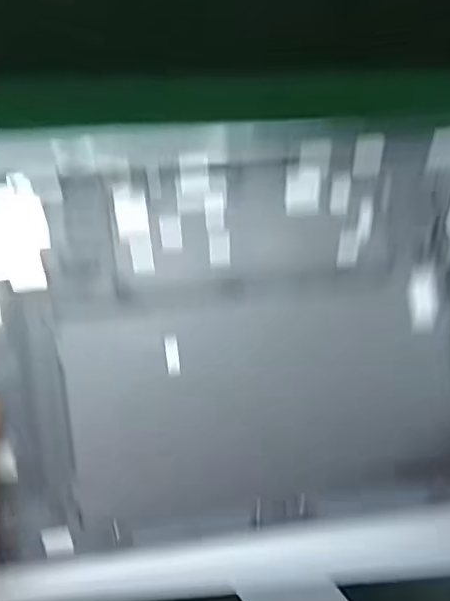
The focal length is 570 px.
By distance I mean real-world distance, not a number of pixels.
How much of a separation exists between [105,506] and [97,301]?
8.9cm

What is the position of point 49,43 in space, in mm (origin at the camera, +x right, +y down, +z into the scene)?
(-231, -324, 768)

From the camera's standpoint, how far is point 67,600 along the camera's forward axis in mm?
214

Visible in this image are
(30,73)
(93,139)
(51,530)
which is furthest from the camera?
(30,73)

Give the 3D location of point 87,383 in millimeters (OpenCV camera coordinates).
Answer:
(-61, 37, 240)

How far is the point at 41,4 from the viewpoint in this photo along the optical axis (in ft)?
2.492

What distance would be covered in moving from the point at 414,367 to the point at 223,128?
13.8 centimetres

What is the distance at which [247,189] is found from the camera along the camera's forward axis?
10.60 inches

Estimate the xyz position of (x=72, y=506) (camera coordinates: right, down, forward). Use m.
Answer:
(-0.065, 0.087, 0.224)

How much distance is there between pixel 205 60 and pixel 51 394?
25.58 inches

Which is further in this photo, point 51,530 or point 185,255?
point 185,255

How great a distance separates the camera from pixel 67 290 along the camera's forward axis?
9.60 inches

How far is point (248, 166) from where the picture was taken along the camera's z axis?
27.0 centimetres

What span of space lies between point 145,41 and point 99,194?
1.983 feet

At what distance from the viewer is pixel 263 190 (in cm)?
27.0

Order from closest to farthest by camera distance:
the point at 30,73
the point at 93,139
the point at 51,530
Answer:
the point at 51,530 < the point at 93,139 < the point at 30,73

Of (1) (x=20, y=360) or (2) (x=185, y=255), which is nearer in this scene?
(1) (x=20, y=360)

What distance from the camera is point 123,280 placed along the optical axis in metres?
0.250

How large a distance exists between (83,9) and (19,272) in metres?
0.641

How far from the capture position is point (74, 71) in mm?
782

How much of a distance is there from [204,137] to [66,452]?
0.151 metres

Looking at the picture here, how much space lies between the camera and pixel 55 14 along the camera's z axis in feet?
2.513

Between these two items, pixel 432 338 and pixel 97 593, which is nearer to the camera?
pixel 97 593
